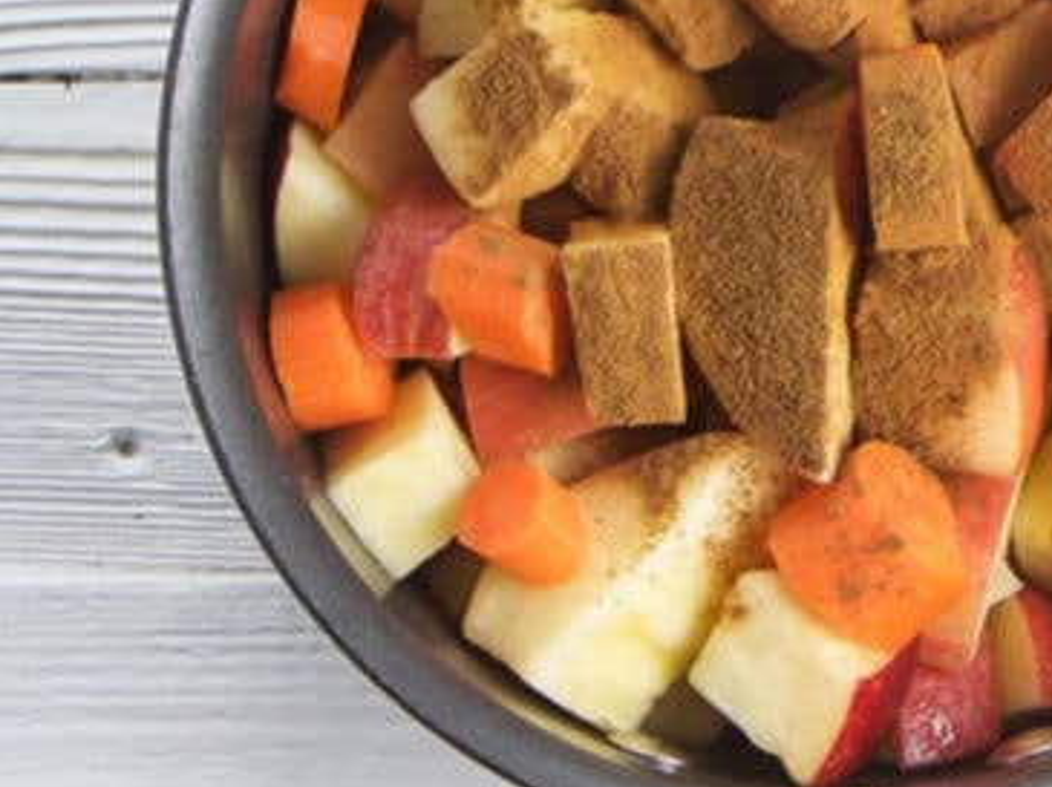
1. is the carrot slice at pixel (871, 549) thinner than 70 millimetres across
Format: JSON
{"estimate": true}
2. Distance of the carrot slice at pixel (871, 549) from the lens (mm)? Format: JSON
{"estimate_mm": 542}
